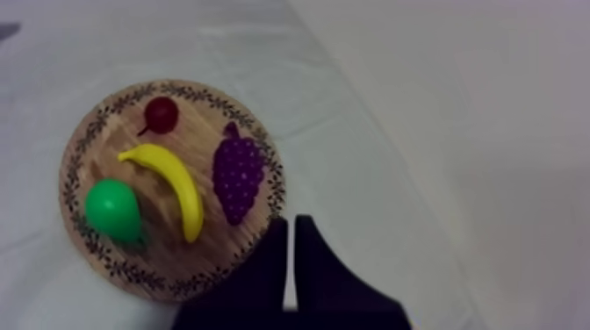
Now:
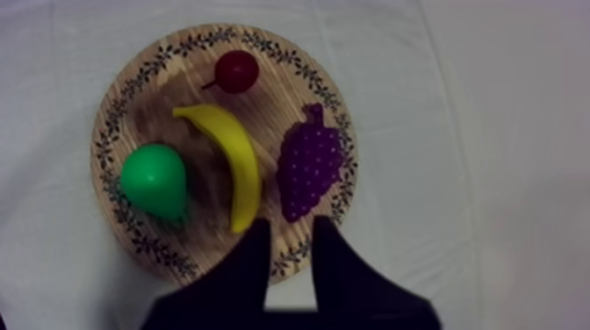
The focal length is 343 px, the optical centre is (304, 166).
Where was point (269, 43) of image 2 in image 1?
[183, 88]
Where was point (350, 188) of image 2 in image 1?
[281, 186]
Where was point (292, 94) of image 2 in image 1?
[211, 123]
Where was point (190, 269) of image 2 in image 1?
[158, 282]
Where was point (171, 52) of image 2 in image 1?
[108, 112]
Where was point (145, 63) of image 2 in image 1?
[90, 124]
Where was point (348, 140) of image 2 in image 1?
[269, 148]
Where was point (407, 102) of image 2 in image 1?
[315, 107]
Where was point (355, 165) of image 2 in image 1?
[280, 167]
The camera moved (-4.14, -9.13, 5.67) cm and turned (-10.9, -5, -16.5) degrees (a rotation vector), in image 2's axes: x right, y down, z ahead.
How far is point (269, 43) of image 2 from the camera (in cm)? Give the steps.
Match in image 1: (183, 88)
Lens distortion: too large to triangulate
Depth by eye ≈ 38.5 cm
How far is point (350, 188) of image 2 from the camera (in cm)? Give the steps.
Match in image 1: (281, 186)
Lens distortion: small
With the camera's turn undone = (281, 186) rotated by (10.9, 5, 16.5) degrees = (315, 118)
Parallax in y = 118 − 188 = -70 px
Pixels from centre = 118 − 166 = -48 px
Depth = (focal length × move down − pixels from centre × move ahead) ÷ parallax = (343 × (-9.13) − (-48) × 5.67) ÷ (-70) = (-3131.59 − (-272.16)) ÷ (-70) = -2859.43 ÷ (-70) = 40.8 cm
